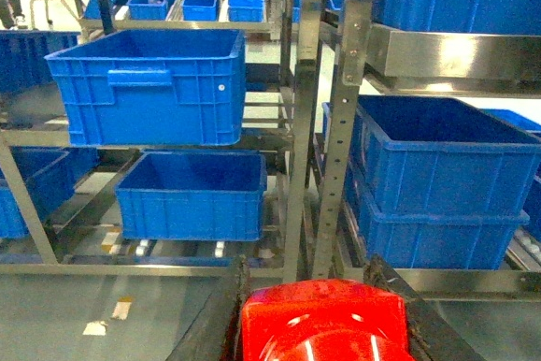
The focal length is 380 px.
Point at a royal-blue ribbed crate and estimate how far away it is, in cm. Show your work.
Position in the image: (182, 194)
Edges: (117, 195), (262, 195)
Size in the image = 262 − 117 = 145 px
True size ≈ 40.2 cm
Distance from the camera = focal length × true size ÷ size in the image = 380 × 40.2 ÷ 145 = 105.4 cm
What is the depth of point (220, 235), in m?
1.106
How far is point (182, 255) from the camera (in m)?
1.172
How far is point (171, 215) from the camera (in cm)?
107.0
